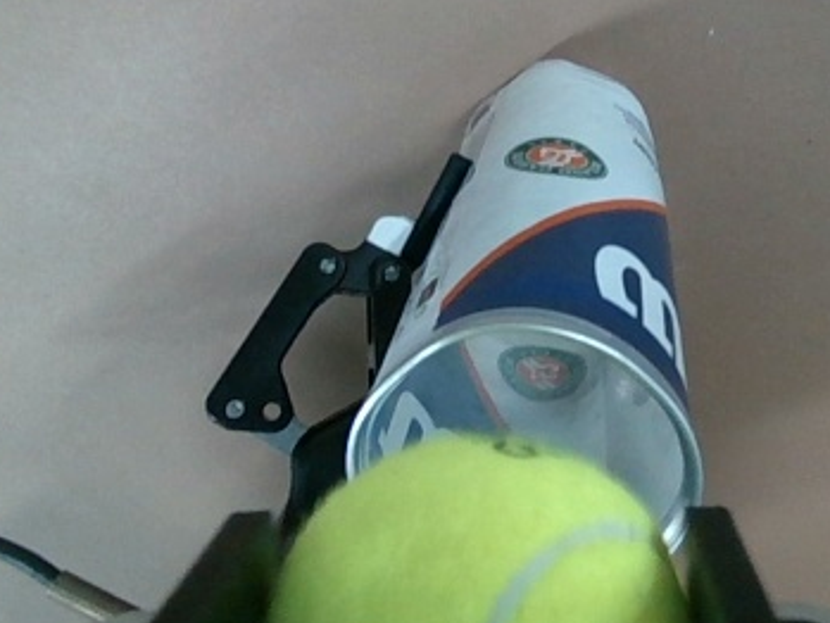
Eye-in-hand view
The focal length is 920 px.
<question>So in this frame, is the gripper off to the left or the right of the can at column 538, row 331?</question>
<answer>Left.</answer>
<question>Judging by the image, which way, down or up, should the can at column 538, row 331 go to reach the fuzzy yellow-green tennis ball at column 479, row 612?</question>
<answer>Down.</answer>
